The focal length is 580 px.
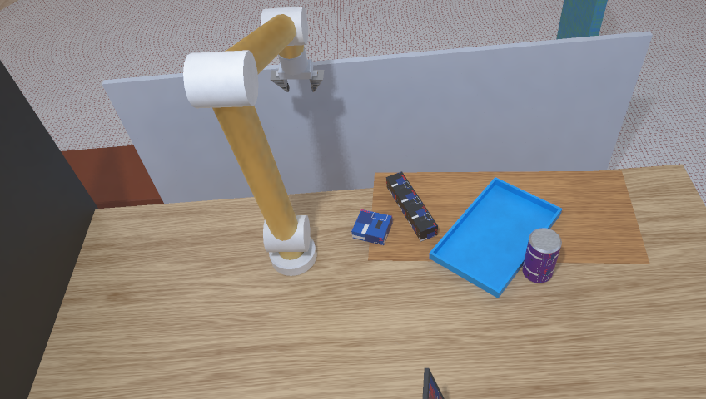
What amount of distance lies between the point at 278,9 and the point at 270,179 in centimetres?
44.1

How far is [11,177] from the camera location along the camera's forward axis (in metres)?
1.221

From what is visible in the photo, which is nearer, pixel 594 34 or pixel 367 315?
pixel 367 315

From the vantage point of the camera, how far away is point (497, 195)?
1.456m

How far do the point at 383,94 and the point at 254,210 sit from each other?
0.543 meters

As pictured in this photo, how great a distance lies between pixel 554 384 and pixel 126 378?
87.7cm

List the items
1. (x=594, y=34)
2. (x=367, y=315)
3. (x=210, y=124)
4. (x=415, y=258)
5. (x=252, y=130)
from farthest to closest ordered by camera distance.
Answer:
(x=594, y=34), (x=210, y=124), (x=415, y=258), (x=367, y=315), (x=252, y=130)

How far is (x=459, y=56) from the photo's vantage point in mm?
1644

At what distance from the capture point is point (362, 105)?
5.813ft

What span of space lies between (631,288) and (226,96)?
0.947m

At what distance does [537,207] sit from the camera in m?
1.420

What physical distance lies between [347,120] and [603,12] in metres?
1.105

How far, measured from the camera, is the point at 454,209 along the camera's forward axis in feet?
4.735

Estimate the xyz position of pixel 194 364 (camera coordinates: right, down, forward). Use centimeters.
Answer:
(-33.7, 35.1, 123.5)

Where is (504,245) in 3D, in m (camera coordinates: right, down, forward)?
(0.354, 0.108, 1.355)

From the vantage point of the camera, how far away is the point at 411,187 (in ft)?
4.764

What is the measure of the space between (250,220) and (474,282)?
58.2 centimetres

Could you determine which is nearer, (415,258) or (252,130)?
(252,130)

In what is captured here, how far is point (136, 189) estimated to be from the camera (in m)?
2.123

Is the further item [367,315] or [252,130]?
[367,315]

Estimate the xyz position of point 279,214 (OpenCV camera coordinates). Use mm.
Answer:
(-151, 30, 1190)

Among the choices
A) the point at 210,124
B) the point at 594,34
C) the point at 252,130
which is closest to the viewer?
the point at 252,130

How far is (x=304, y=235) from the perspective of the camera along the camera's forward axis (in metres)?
1.289
